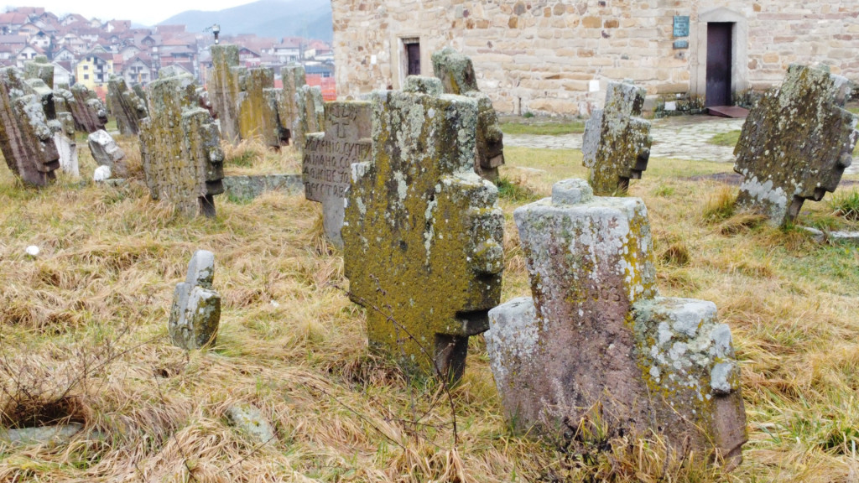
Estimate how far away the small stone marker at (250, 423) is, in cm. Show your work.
Edges: (227, 408), (275, 439)
Physical span across the line of sight ~ 23.9 cm
Span in pixels = sqrt((275 - 227)**2 + (439 - 408)**2) = 57 px
Focal length ~ 820 px
Depth = focal length * physical span / span in pixels = 820 * 23.9 / 57 = 343.8 cm
